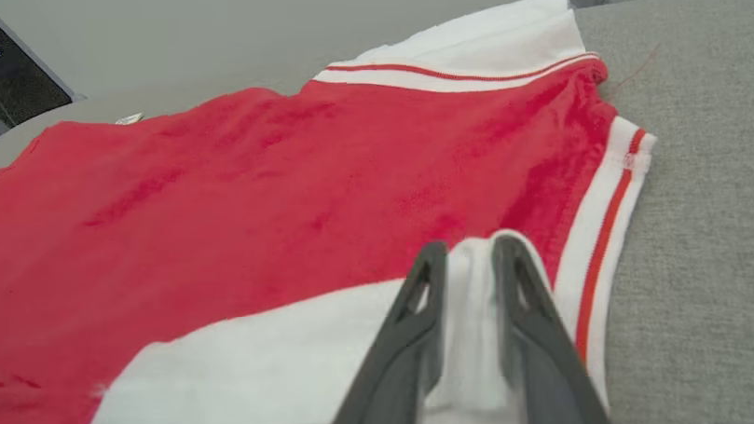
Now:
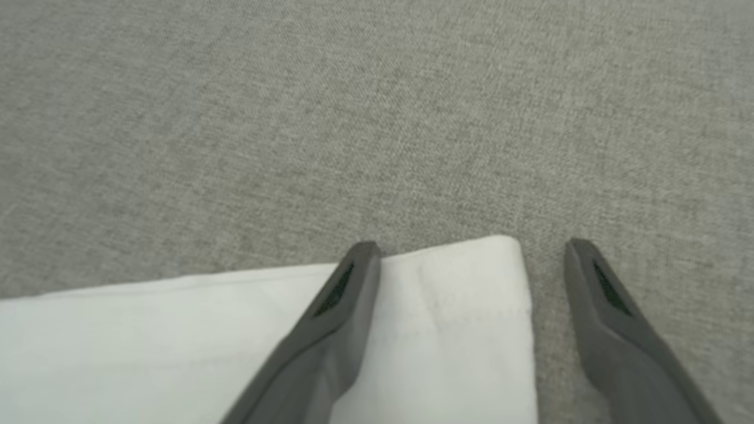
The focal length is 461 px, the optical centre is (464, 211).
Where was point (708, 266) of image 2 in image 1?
[651, 49]
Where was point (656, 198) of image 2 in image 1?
[624, 40]
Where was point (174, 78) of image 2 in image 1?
hidden
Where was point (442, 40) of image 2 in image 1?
hidden
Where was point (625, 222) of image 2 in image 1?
[613, 49]
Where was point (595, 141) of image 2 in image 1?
[593, 34]
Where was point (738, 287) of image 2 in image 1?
[665, 50]
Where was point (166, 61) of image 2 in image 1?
hidden
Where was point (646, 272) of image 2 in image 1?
[625, 57]
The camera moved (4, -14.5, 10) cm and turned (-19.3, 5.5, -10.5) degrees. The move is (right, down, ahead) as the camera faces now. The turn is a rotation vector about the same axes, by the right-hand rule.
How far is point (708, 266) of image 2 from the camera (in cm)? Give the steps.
Match in image 1: (651, 49)
Lens distortion: small
Without the rotation = (651, 49) rotated by (19.3, -5.5, 10.5) degrees = (675, -103)
Parallax in y = -103 - 266 = -369 px
Pixels from centre = -103 - 211 = -314 px
Depth = (focal length * move down - pixels from centre * move ahead) / parallax = (461 * (-14.5) - (-314) * 10) / (-369) = (-6684.5 - (-3140)) / (-369) = -3544.5 / (-369) = 9.6 cm
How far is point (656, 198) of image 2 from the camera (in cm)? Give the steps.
Match in image 1: (624, 40)
Lens distortion: small
Without the rotation = (624, 40) rotated by (19.3, -5.5, 10.5) degrees = (650, -122)
Parallax in y = -122 - 198 = -320 px
Pixels from centre = -122 - 211 = -333 px
Depth = (focal length * move down - pixels from centre * move ahead) / parallax = (461 * (-14.5) - (-333) * 10) / (-320) = (-6684.5 - (-3330)) / (-320) = -3354.5 / (-320) = 10.5 cm
